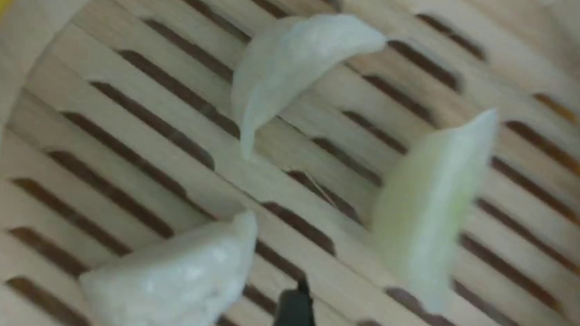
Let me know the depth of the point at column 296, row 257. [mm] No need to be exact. 216 millimeters
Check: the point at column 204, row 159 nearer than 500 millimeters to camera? yes
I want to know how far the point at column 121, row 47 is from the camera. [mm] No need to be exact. 222 millimeters
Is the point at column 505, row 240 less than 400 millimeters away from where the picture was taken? yes
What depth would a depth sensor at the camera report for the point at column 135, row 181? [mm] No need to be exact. 213 millimeters
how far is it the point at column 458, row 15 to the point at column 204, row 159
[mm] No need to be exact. 107 millimeters
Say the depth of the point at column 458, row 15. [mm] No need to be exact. 237 millimeters
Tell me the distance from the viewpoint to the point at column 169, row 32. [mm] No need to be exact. 225 millimeters
